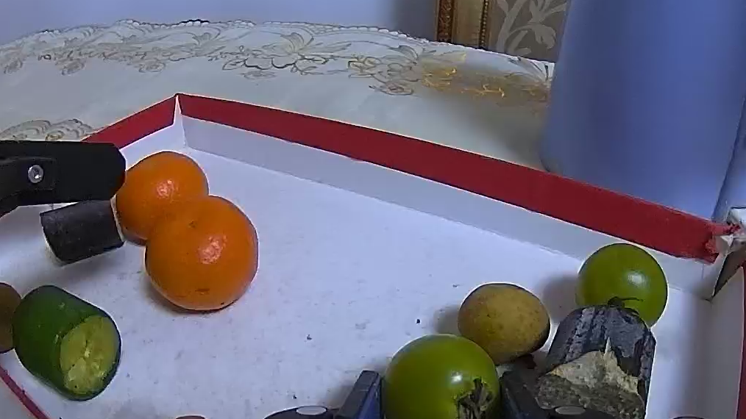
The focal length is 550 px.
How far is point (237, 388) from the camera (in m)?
0.172
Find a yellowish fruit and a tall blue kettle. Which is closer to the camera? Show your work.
Yellowish fruit: pixel (500, 316), depth ≈ 17.6 cm
Tall blue kettle: pixel (680, 104), depth ≈ 24.2 cm
Comparison: 17.6 < 24.2
Closer to the camera: yellowish fruit
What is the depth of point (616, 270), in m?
0.188
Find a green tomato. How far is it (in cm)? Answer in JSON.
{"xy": [438, 382], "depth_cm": 12.7}
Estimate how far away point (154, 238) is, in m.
0.185
